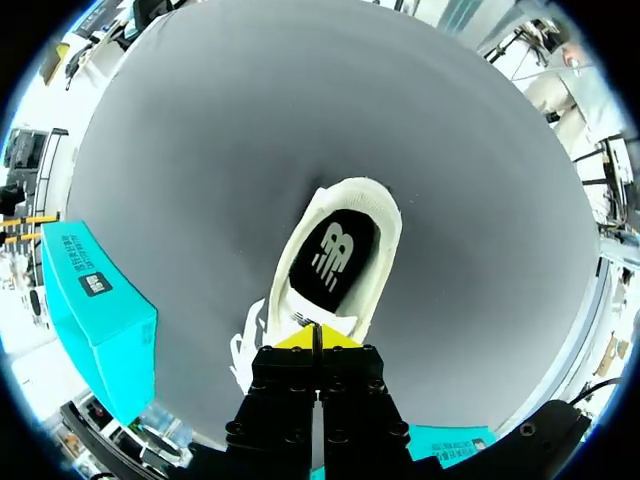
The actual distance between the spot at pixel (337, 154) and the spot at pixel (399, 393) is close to 34 cm.
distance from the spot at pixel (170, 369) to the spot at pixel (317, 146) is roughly 44 cm
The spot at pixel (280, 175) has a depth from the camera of 22 cm.
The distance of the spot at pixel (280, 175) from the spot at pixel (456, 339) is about 31 cm.
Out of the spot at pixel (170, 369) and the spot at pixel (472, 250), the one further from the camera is the spot at pixel (170, 369).
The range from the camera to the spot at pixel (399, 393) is 24 cm.
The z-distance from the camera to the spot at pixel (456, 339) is 23 cm.
